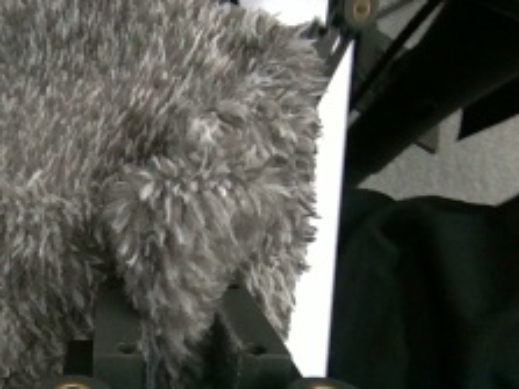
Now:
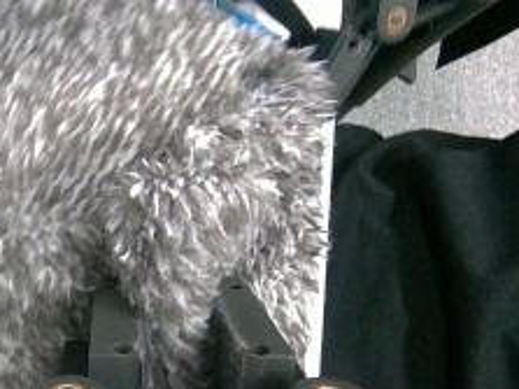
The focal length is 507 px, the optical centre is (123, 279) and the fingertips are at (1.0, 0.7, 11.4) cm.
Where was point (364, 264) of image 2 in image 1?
[371, 309]
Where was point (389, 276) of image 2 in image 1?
[393, 319]
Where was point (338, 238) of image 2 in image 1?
[349, 285]
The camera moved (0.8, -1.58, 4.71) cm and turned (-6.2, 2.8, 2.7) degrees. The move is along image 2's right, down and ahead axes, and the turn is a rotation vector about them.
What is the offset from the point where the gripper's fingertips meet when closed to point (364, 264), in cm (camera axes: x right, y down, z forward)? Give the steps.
Same point in image 1: (371, 309)
Lens distortion: small
Corrected for the turn = (371, 309) rotated by (6.2, -2.8, -2.7) degrees = (341, 243)
Shift in x = 341 - 364 = -23 px
Pixels from centre = 341 - 123 = 218 px
Depth = (focal length * move right - pixels from centre * move ahead) / shift = (507 * 0.8 - 218 * 4.71) / (-23) = (405.6 - 1026.78) / (-23) = -621.18 / (-23) = 27.0 cm
Right of the camera = (x - centre x) * depth / focal length = (364 - 123) * 27.0 / 507 = 12.8 cm
Down from the camera = (y - centre y) * depth / focal length = (264 - 279) * 27.0 / 507 = -0.8 cm
From the fingertips = (right, down, depth) - fingertips = (12.8, -0.8, 27.0) - (1.0, 0.7, 11.4) = (11.8, -1.5, 15.6) cm
Between the fingers? no
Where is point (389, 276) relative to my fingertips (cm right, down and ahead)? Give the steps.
Same point in image 1: (393, 319)
Lens distortion: small
Corrected for the turn = (393, 319) rotated by (6.2, -2.8, -2.7) degrees = (362, 252)
Shift in x = 362 - 389 = -27 px
Pixels from centre = 362 - 123 = 239 px
Depth = (focal length * move right - pixels from centre * move ahead) / shift = (507 * 0.8 - 239 * 4.71) / (-27) = (405.6 - 1125.69) / (-27) = -720.09 / (-27) = 26.7 cm
Right of the camera = (x - centre x) * depth / focal length = (389 - 123) * 26.7 / 507 = 14.0 cm
Down from the camera = (y - centre y) * depth / focal length = (276 - 279) * 26.7 / 507 = -0.2 cm
From the fingertips = (right, down, depth) - fingertips = (14.0, -0.2, 26.7) - (1.0, 0.7, 11.4) = (13.0, -0.9, 15.3) cm
Between the fingers? no
